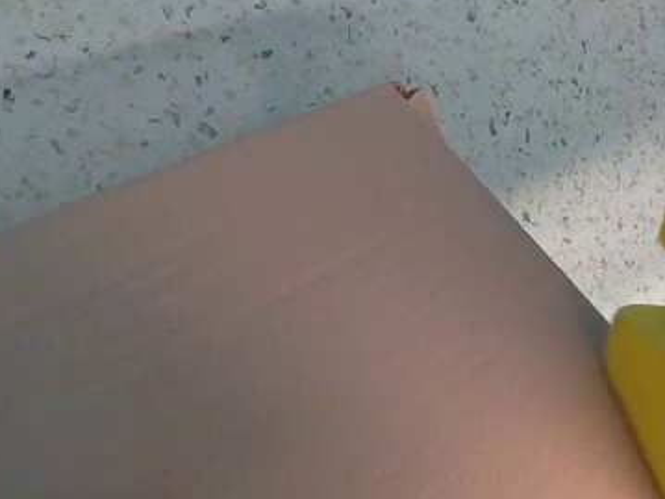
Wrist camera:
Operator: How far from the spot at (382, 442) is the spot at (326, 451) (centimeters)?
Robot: 0.9 cm
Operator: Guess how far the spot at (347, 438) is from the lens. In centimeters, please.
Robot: 11.1 cm
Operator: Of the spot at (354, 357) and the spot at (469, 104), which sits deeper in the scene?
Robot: The spot at (469, 104)
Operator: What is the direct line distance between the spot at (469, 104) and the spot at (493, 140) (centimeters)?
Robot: 1.4 cm
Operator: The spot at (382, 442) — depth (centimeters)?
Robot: 11.3 cm
